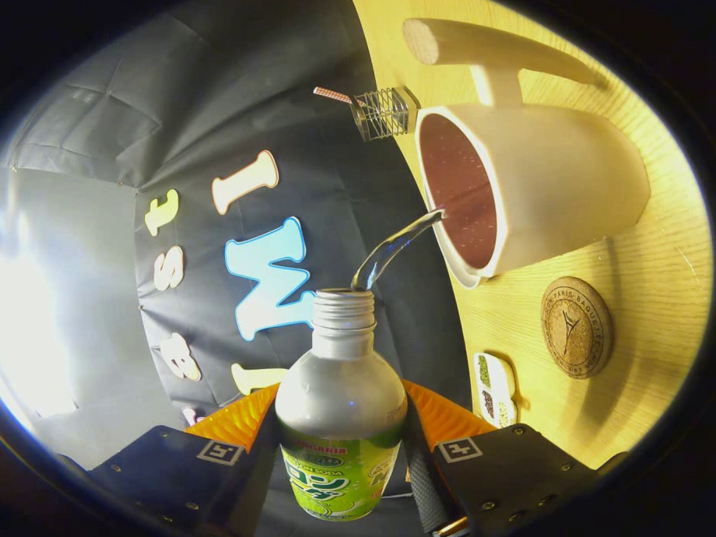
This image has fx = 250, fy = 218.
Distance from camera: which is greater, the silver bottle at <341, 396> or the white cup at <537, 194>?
The silver bottle.

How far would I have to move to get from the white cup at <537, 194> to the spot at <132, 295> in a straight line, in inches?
59.2 in.

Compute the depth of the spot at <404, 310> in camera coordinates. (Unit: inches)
23.7 in.

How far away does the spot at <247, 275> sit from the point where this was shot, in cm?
70.7 cm.

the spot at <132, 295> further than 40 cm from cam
Yes.

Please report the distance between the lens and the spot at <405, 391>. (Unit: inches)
4.3 in.

